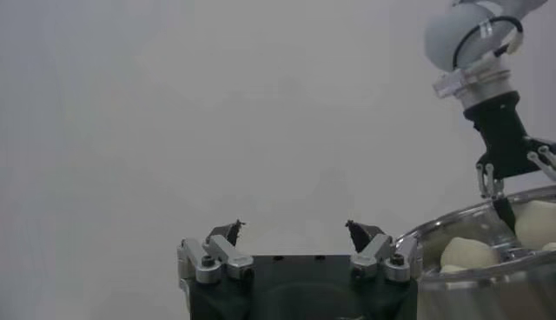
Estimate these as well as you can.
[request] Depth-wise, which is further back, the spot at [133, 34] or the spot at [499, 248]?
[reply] spot at [133, 34]
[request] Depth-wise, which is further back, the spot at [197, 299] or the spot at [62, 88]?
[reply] spot at [62, 88]
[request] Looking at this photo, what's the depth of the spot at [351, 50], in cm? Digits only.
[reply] 79.3
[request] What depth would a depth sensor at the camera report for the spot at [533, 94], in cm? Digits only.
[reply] 81.1
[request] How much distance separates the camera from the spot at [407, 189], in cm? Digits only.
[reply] 73.4
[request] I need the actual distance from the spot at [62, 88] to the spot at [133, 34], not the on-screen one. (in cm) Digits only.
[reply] 22.9
